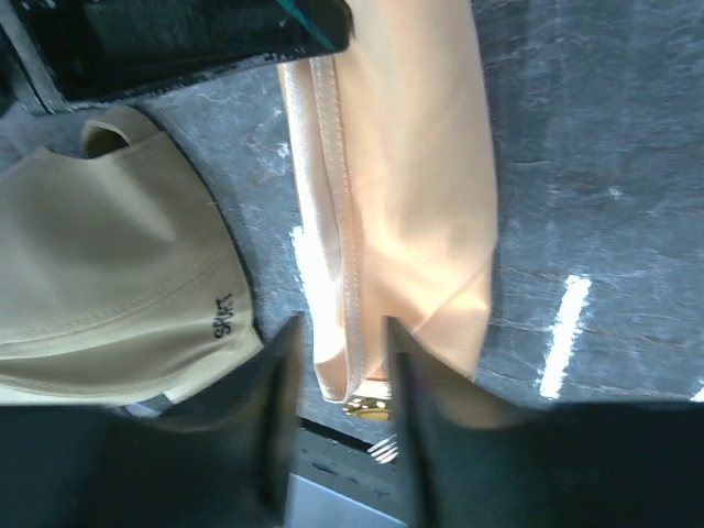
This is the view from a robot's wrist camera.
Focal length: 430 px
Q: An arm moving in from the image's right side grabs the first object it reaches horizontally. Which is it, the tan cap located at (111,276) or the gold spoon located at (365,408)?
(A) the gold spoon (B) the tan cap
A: A
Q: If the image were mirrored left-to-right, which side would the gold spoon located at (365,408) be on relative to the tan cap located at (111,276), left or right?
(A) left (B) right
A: A
